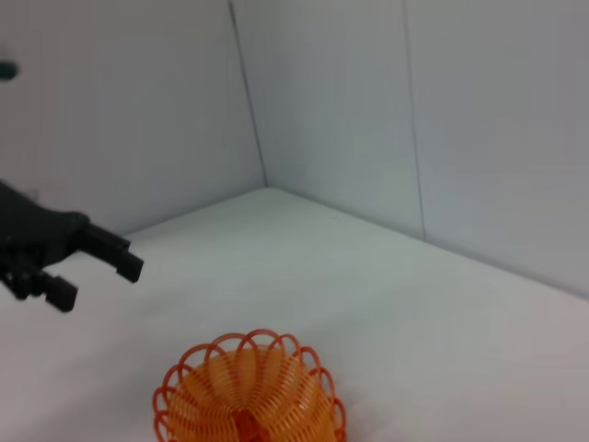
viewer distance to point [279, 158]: 901 mm.
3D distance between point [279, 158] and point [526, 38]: 498 mm.
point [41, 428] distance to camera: 464 mm.
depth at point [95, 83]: 793 mm.
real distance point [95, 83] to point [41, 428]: 499 mm.
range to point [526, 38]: 456 mm.
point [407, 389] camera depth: 424 mm.
